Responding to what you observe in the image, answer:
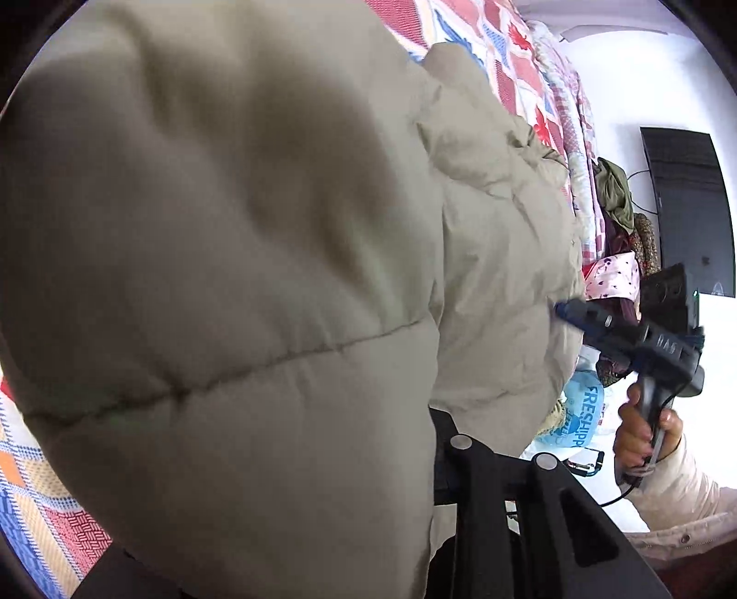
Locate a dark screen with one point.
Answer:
(687, 212)

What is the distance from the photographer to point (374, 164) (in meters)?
0.08

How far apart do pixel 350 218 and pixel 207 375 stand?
58mm

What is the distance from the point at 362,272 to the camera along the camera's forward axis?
0.08m

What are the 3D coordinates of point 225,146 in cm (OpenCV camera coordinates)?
(-4.1, -4.7, 6.2)

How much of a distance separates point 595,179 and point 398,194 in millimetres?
989

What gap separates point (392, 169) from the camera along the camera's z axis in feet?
0.27

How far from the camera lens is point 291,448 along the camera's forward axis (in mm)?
61

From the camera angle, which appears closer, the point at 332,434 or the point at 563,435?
the point at 332,434

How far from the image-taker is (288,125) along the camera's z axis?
0.07 metres

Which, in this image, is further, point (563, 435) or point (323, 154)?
point (563, 435)

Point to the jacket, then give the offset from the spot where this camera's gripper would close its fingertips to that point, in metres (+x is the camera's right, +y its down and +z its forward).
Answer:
[221,258], offset (-0.035, -0.048, -0.070)

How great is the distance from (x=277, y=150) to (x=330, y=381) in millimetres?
66

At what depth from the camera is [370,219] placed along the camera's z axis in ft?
0.27

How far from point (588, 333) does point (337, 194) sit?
276 millimetres

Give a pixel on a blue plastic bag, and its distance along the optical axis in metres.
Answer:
(581,410), 0.837 metres

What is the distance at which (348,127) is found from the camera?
7.4 centimetres

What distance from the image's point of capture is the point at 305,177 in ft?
0.24

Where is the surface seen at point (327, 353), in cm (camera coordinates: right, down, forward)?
(-1.2, 1.0, 7.5)
